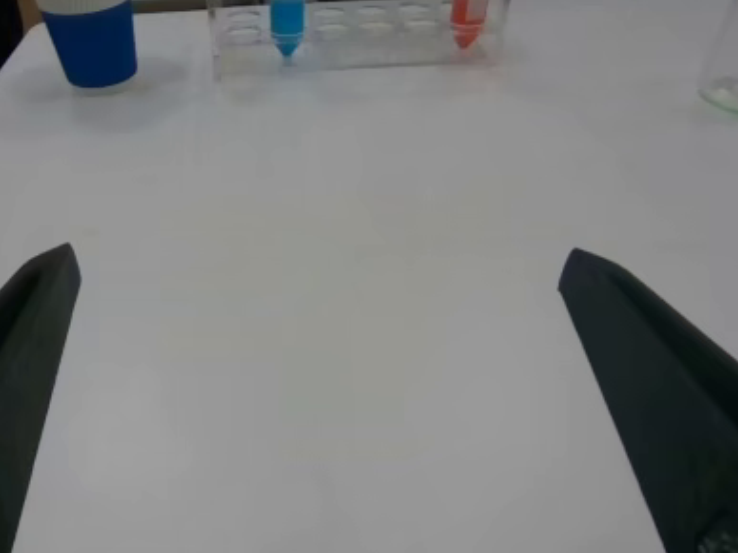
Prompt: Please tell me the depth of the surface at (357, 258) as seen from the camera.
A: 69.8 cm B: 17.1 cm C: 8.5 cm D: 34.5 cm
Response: D

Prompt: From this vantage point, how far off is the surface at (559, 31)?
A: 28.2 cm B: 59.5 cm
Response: B

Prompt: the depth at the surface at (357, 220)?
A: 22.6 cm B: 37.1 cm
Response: B

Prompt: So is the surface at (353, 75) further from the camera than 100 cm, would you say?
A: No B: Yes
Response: A

